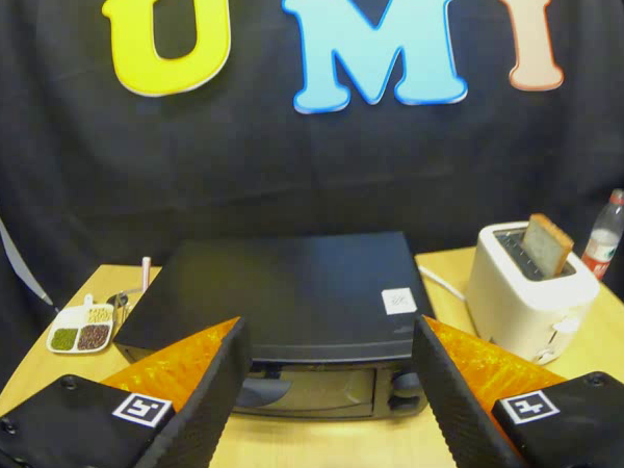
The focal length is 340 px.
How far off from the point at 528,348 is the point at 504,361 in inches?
15.05

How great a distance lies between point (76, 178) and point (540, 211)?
1.235 metres

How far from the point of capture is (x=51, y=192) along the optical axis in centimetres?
70.9

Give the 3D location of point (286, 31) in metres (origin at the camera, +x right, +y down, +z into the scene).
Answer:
(-0.061, -0.467, 0.563)

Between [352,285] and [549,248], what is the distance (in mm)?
295

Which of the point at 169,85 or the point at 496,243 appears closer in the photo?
the point at 496,243

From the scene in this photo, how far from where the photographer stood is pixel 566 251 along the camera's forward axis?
35.4 centimetres

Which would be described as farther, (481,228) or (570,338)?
(481,228)

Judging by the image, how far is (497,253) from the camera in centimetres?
43.9

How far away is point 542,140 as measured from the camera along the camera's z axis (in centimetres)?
66.3

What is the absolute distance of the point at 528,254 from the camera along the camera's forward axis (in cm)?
44.8

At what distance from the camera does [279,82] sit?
2.021ft

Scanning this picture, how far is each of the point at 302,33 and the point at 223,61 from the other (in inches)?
6.99

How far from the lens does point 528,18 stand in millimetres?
506

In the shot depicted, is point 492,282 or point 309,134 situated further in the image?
point 309,134

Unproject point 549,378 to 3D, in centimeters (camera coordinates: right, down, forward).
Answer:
(7.7, 6.1, 8.1)

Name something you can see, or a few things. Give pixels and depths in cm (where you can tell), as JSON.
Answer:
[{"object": "clear plastic bottle", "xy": [606, 235]}, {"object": "small white divided dish", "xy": [80, 332], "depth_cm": 49.7}, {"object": "white pop-up toaster", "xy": [528, 305], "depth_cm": 33.6}]

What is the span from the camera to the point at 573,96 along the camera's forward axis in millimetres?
590
